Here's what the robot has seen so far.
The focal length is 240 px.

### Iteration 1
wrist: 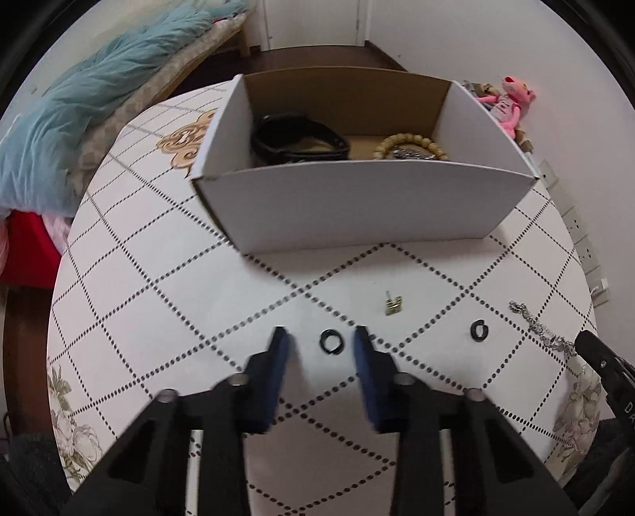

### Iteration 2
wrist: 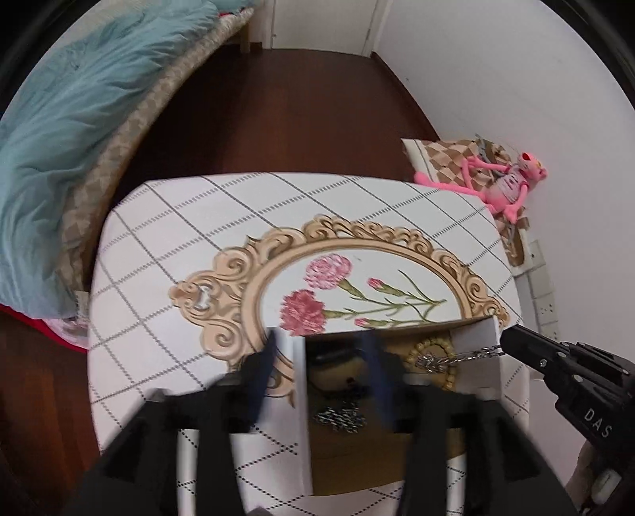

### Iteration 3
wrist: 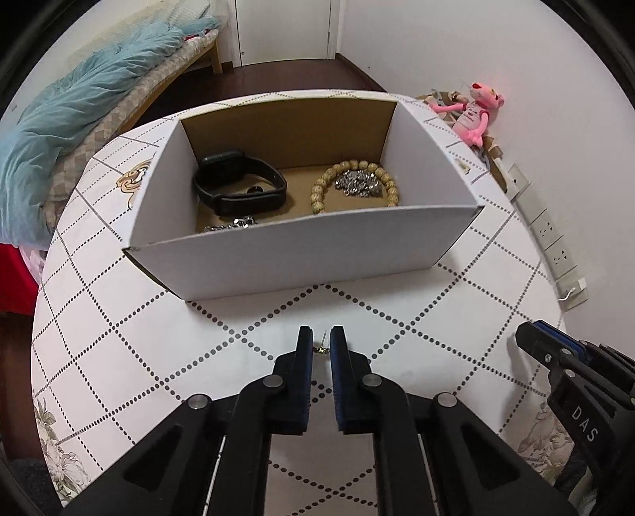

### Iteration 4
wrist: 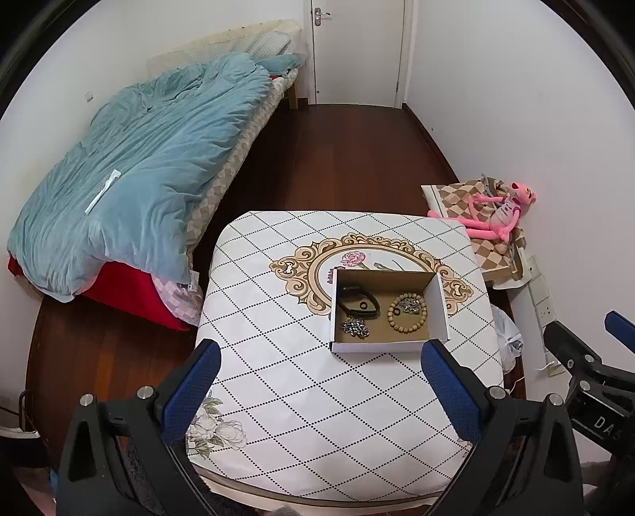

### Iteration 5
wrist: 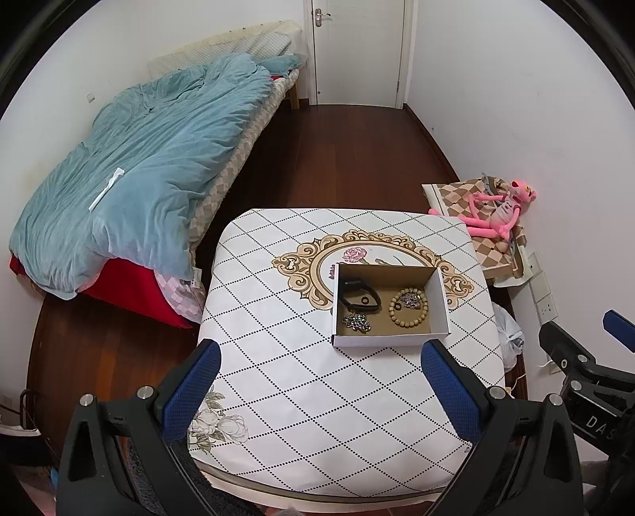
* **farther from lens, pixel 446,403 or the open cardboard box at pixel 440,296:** open cardboard box at pixel 440,296
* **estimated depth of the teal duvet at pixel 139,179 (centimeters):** 42.2
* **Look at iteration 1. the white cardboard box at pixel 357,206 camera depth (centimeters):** 11.5
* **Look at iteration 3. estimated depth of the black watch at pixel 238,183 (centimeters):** 19.3
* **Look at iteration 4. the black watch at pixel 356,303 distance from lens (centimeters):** 43.1
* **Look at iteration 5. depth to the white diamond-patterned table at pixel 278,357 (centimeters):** 38.6
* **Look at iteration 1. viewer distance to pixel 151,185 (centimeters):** 18.5
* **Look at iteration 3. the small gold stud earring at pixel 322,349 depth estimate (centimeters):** 14.0
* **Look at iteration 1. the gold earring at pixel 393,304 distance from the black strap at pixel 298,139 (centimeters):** 15.4
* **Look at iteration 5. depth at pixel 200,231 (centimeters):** 59.9
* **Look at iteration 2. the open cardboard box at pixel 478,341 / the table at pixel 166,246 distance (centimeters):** 34.3
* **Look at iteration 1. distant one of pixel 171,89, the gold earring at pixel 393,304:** pixel 171,89
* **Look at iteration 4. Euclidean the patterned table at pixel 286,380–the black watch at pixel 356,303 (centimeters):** 18.3
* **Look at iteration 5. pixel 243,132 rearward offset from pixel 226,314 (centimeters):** 37.2
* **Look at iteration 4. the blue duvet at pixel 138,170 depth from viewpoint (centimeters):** 42.9
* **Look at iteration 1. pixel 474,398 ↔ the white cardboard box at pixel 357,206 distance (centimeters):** 9.8
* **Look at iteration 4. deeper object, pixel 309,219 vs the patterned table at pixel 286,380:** pixel 309,219
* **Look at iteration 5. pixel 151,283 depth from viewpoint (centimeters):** 51.6
